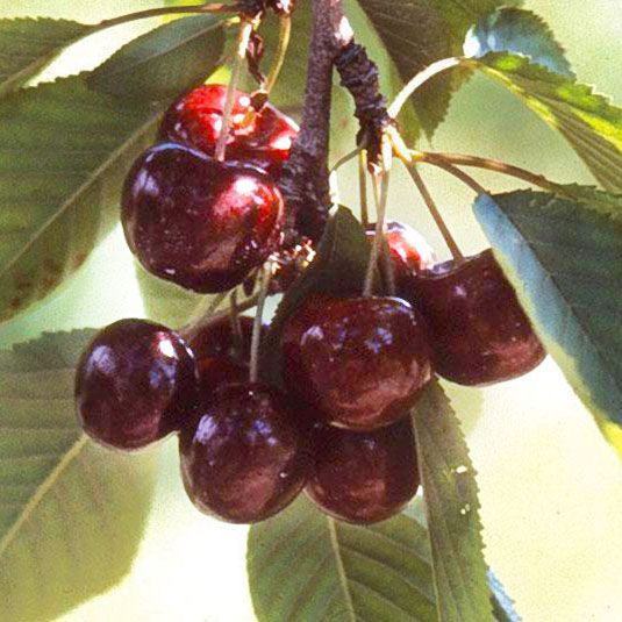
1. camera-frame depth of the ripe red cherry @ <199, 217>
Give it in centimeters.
roughly 32.5 centimeters
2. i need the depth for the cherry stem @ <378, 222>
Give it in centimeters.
roughly 33.4 centimeters
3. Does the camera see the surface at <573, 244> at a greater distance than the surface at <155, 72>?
nope
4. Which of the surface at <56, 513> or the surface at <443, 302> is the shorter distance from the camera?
the surface at <443, 302>
